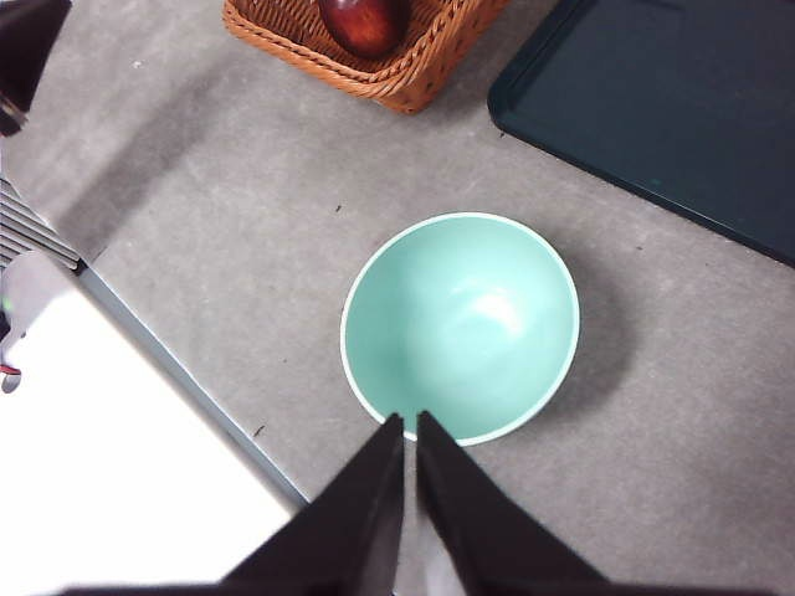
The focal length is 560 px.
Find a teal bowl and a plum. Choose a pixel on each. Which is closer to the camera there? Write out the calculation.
Teal bowl: pixel (460, 327), depth ≈ 33.0 cm
Plum: pixel (363, 19), depth ≈ 38.8 cm
Comparison: 33.0 < 38.8
Closer: teal bowl
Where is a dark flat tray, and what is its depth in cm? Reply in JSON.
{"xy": [670, 101], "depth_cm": 33.8}
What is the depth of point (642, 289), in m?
0.31
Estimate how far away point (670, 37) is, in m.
0.35
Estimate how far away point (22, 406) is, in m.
0.42
